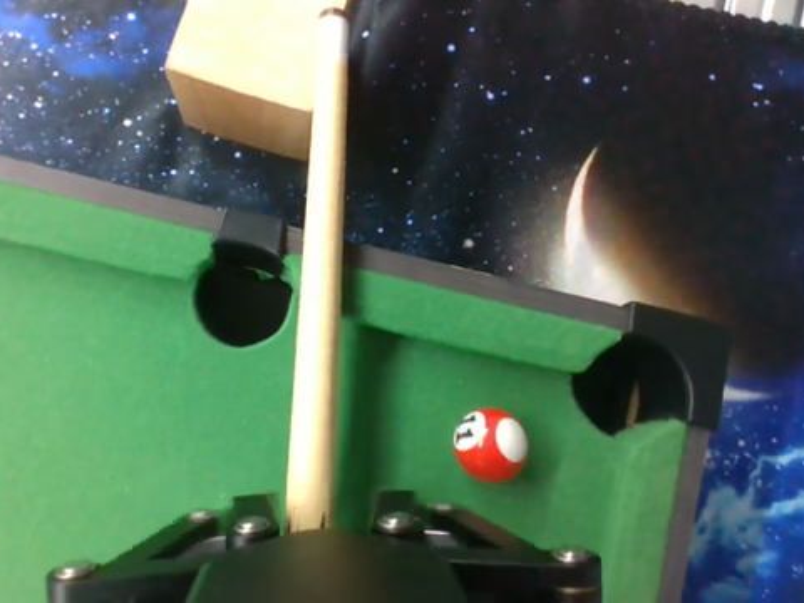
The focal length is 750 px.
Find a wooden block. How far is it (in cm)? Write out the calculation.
Position in the image: (242, 51)
Edges: (173, 42), (314, 78)
Apparent size = √((314 - 173)² + (78 - 42)²) = 146 px
True size ≈ 5.4 cm
Depth = focal length · true size / apparent size = 750 · 5.4 / 146 = 27.7 cm
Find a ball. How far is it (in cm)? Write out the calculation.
Position in the image: (488, 436)
Edges: (454, 446), (526, 446)
Apparent size = 526 - 454 = 72 px
True size ≈ 2.4 cm
Depth = focal length · true size / apparent size = 750 · 2.4 / 72 = 25.0 cm
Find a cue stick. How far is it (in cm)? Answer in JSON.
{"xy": [312, 427], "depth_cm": 21.7}
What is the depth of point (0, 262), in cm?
27.3
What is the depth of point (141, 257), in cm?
26.2
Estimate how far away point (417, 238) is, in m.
0.34
